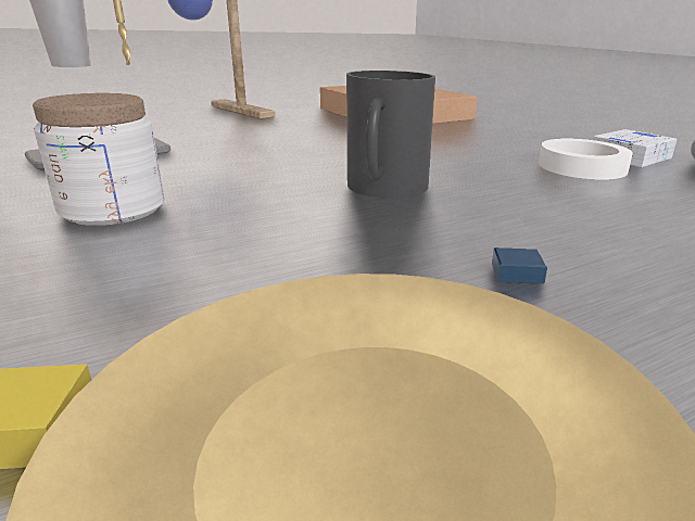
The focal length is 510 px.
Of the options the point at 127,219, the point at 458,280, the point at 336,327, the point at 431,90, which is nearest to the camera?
the point at 336,327

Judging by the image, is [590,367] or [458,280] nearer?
[590,367]

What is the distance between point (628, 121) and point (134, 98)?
33.24 inches

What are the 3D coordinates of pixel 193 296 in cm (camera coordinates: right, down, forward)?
(-9.5, 2.3, 32.7)

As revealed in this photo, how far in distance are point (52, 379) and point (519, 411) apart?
0.201 meters

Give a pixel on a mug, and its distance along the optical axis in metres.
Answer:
[394,132], 0.471 metres

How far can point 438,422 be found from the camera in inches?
8.54

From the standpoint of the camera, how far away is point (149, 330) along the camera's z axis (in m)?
0.293

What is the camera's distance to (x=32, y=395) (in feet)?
0.709

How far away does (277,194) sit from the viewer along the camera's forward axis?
0.508 m

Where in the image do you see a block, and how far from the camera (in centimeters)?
[518, 266], 33.2 centimeters

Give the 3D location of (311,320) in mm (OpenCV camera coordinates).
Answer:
(-19, 33, 279)

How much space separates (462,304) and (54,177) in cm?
33.4

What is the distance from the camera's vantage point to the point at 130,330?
29.4 centimetres

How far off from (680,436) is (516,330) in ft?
0.297

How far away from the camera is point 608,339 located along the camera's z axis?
0.277 m

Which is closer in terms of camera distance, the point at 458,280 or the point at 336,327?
the point at 336,327

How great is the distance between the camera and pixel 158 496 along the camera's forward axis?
18.4cm

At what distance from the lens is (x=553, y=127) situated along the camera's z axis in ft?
2.738
